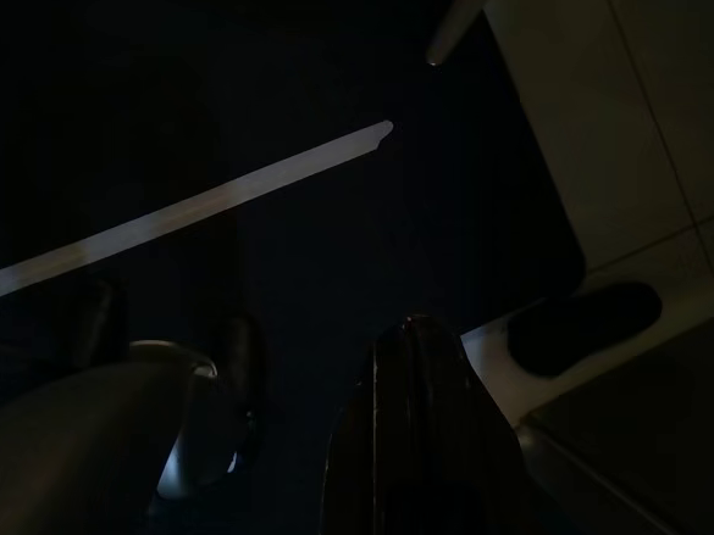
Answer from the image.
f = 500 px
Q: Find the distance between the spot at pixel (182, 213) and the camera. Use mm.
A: 615
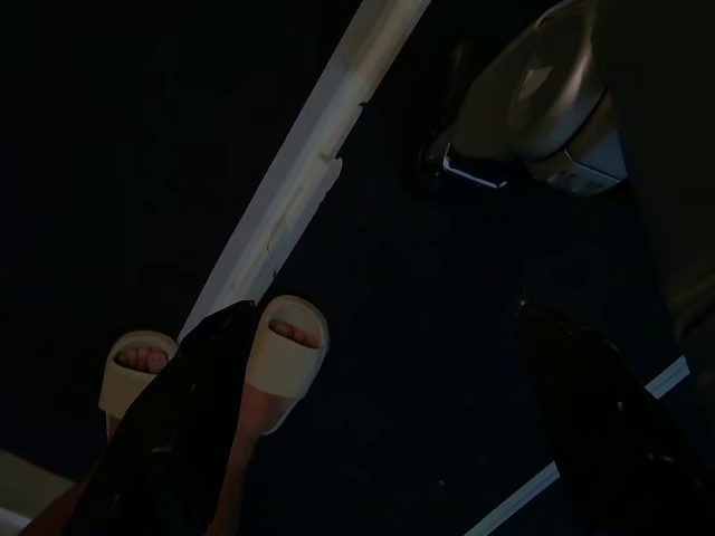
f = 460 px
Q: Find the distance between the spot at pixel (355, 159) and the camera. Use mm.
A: 592
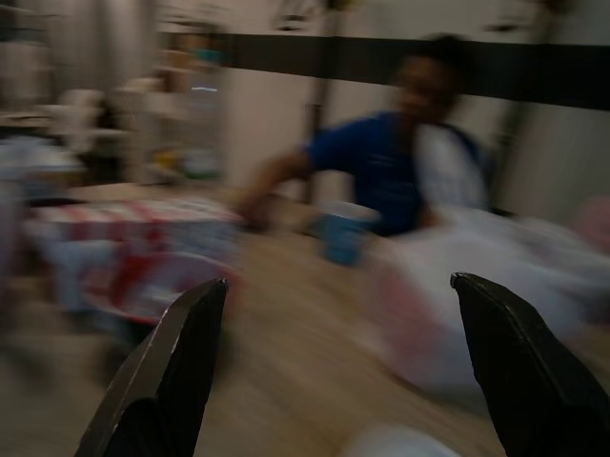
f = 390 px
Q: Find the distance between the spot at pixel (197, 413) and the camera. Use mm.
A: 83
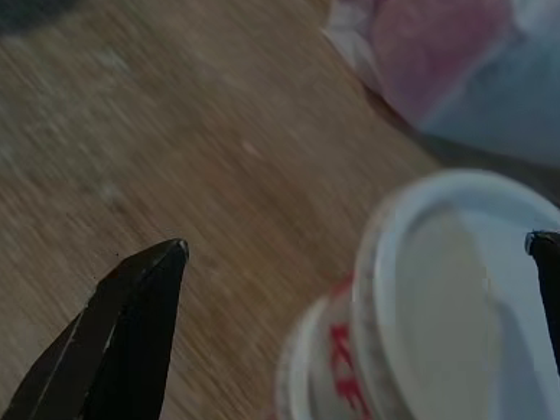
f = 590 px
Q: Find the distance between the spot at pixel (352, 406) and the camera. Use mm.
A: 117
